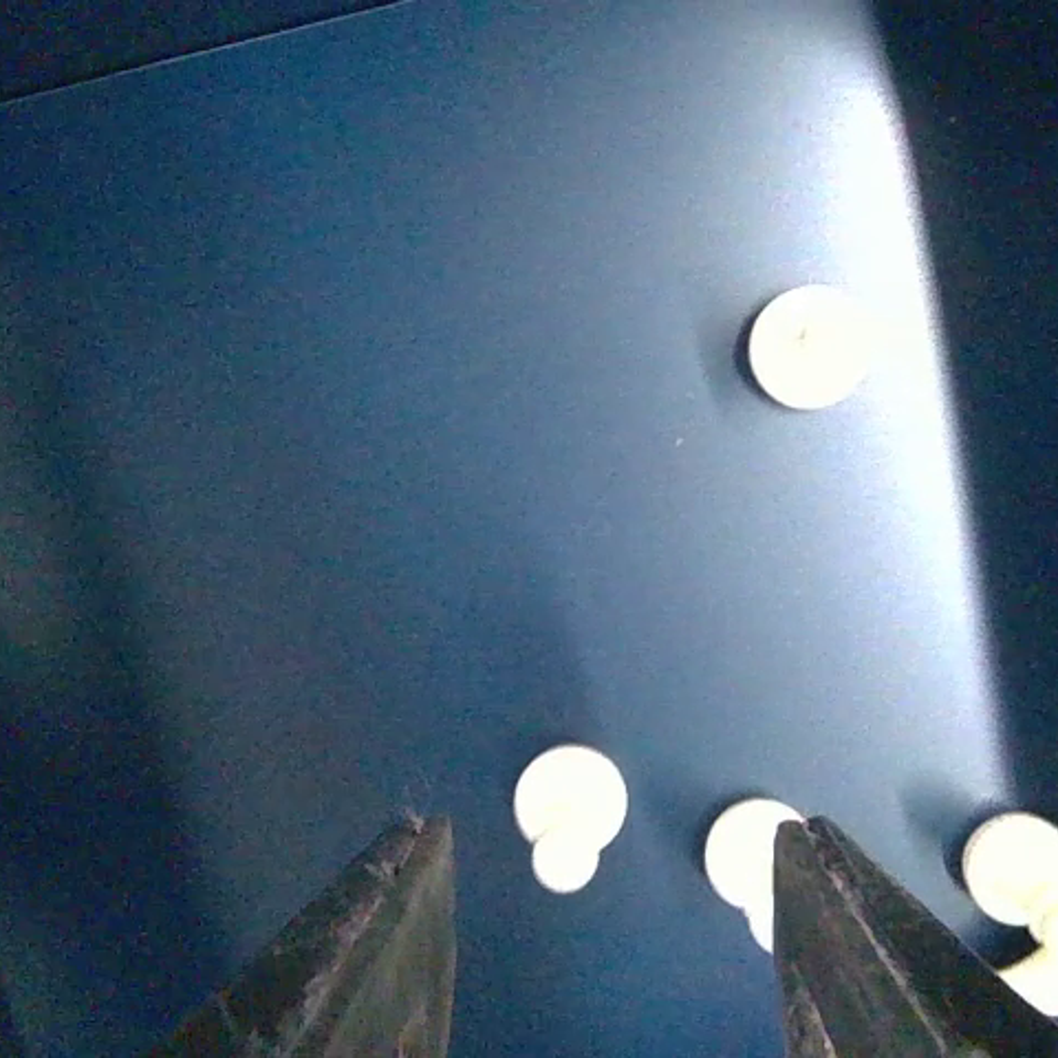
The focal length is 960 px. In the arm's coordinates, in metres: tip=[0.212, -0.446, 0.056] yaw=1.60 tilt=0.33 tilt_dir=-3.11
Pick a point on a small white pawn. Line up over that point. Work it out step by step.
Small white pawn: at (571, 792)
Spot straight below the gripper: (611, 732)
Offset right in the picture ≈ -0.005 m
Offset up in the picture ≈ -0.008 m
Picture right, in the arm's axes = (cos(yaw), sin(yaw)) = (cos(1.60), sin(1.60)) = (-0.029, 1.000)
Picture up, in the arm's axes = (-sin(yaw), cos(yaw)) = (-1.000, -0.029)
Move = offset right · picture right + offset up · picture up = -0.005 · (-0.029, 1.000) + (-0.008) · (-1.000, -0.029) = (0.008, -0.005) m
Target = tip + move = (0.212, -0.446) + (0.008, -0.005) = (0.220, -0.451) m
Length of the move = √(0.008² + (-0.005)²) = 0.009 m
Lined up already (within 0.02 m)? 0.009 < 0.02, so yes
